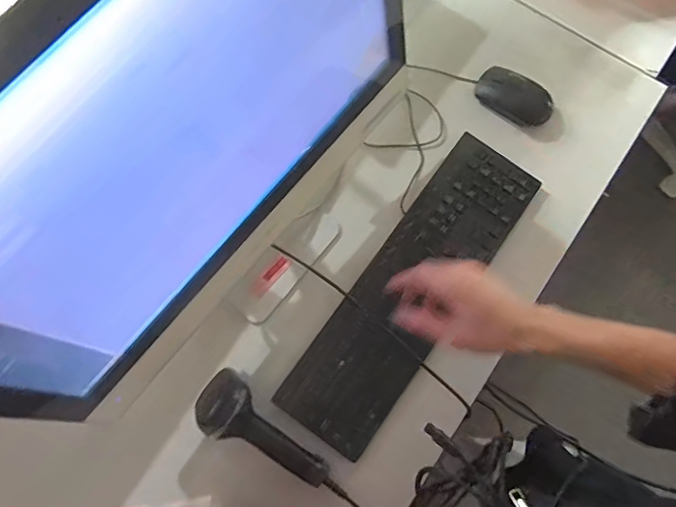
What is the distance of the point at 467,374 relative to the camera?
0.608 m

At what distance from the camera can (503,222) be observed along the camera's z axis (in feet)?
2.181

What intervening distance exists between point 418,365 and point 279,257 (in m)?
0.225

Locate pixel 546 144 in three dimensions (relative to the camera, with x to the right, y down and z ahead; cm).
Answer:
(30.1, -15.7, 71.0)

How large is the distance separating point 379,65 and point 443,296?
270mm

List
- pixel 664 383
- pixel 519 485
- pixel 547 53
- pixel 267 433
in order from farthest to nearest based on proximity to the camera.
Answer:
1. pixel 547 53
2. pixel 267 433
3. pixel 519 485
4. pixel 664 383

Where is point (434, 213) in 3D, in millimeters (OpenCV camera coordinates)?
(129, -53, 657)

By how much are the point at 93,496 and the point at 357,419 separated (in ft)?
1.334

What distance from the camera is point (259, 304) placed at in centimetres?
65.0

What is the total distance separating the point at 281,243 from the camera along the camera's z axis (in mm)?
640

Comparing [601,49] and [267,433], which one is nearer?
[267,433]

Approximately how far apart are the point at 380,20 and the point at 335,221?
0.261m

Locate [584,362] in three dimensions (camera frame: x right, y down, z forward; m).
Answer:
(0.238, 0.105, 0.475)

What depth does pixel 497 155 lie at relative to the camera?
0.685 metres

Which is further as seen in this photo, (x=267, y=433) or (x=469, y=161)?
(x=469, y=161)

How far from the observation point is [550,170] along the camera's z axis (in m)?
0.698

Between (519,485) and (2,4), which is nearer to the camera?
(519,485)

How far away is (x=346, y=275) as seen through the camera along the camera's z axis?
64.0cm

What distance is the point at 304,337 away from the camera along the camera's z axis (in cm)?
62.5

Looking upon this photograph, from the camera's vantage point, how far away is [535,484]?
1.671 ft

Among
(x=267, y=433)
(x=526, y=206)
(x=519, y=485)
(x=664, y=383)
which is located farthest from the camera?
(x=526, y=206)

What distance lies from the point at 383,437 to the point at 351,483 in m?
0.064

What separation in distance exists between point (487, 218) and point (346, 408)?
0.311 meters
